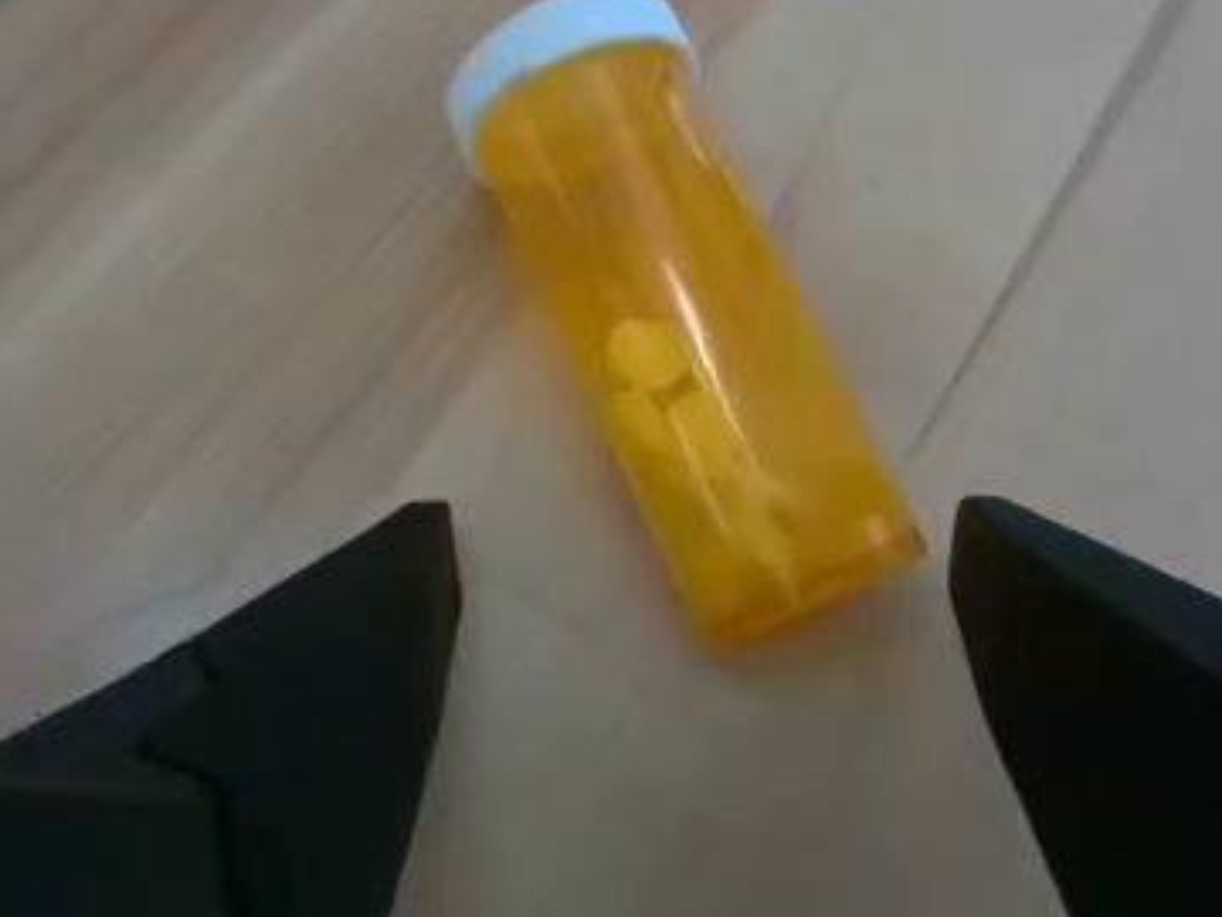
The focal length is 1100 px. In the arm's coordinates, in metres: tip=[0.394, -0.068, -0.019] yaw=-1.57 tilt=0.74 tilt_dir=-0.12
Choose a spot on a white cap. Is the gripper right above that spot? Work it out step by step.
White cap: at (595, 15)
Going straight down, the gripper lands at: (696, 552)
Error right in the image ≈ -0.012 m
Error up in the image ≈ 0.047 m
Image right, in the arm's axes = (cos(yaw), sin(yaw)) = (cos(-1.57), sin(-1.57)) = (0.001, -1.000)
Image up, in the arm's axes = (-sin(yaw), cos(yaw)) = (1.000, 0.001)
Move = error right × image right + error up × image up = -0.012 × (0.001, -1.000) + 0.047 × (1.000, 0.001) = (0.047, 0.012) m
New position = tip + move = (0.394, -0.068) + (0.047, 0.012) = (0.441, -0.056) m
Distance to move = √(0.047² + 0.012²) = 0.049 m
Lined up (within 0.02 m)? 0.049 ≥ 0.02, so no
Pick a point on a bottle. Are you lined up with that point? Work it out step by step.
Bottle: at (738, 433)
Going straight down, the gripper lands at: (696, 552)
Error right in the image ≈ 0.001 m
Error up in the image ≈ 0.008 m
Image right, in the arm's axes = (cos(yaw), sin(yaw)) = (cos(-1.57), sin(-1.57)) = (0.001, -1.000)
Image up, in the arm's axes = (-sin(yaw), cos(yaw)) = (1.000, 0.001)
Move = error right × image right + error up × image up = 0.001 × (0.001, -1.000) + 0.008 × (1.000, 0.001) = (0.008, -0.001) m
New position = tip + move = (0.394, -0.068) + (0.008, -0.001) = (0.402, -0.069) m
Distance to move = √(0.008² + (-0.001)²) = 0.008 m
Lined up (within 0.02 m)? 0.008 < 0.02, so yes
